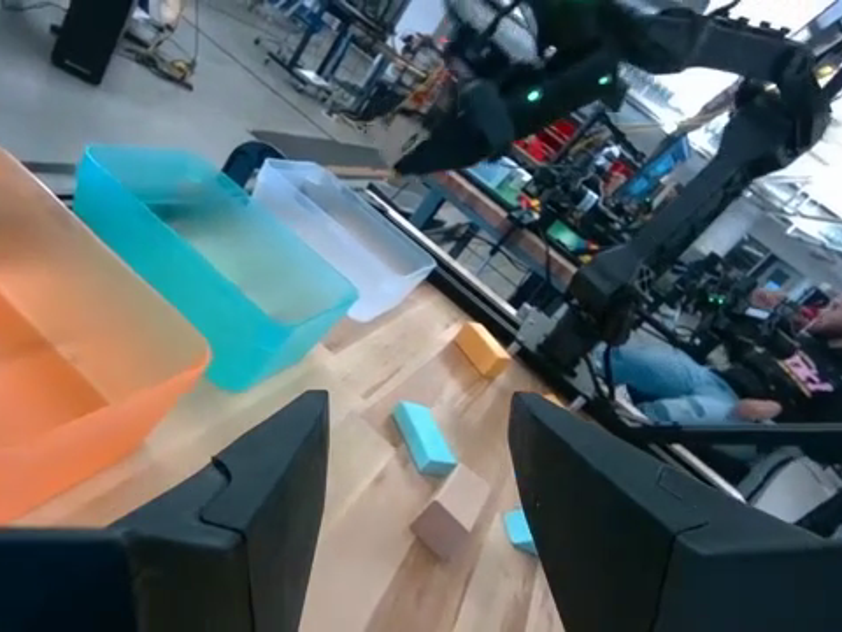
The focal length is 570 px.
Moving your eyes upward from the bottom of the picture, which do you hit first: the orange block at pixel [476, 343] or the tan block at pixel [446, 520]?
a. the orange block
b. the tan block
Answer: b
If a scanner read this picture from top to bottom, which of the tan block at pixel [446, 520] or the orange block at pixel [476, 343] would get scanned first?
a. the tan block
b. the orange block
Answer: b
